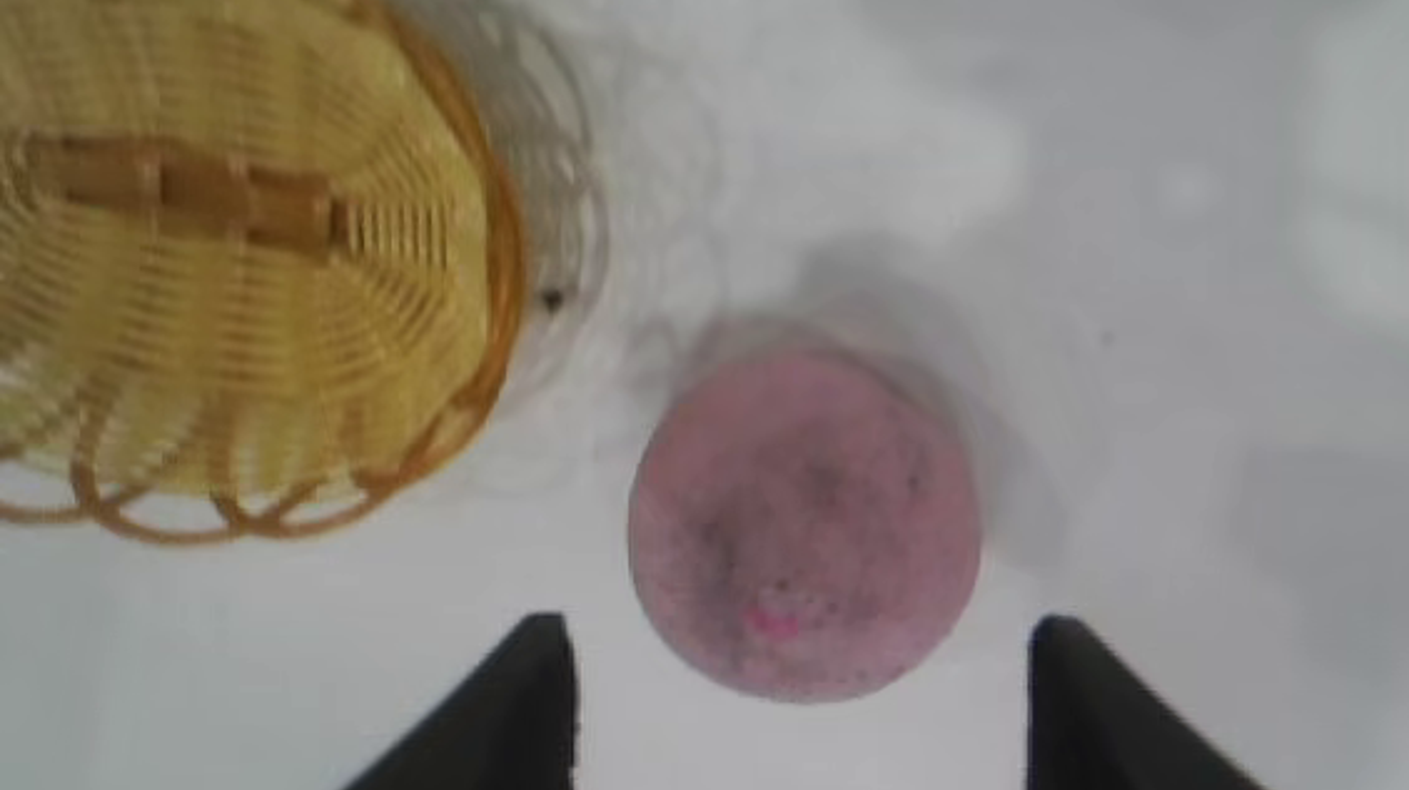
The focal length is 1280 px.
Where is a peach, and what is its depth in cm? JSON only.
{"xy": [801, 527], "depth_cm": 20.4}
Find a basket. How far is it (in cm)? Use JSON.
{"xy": [225, 280], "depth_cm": 25.1}
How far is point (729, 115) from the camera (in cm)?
23.3
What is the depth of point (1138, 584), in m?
0.238
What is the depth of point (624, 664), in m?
0.266
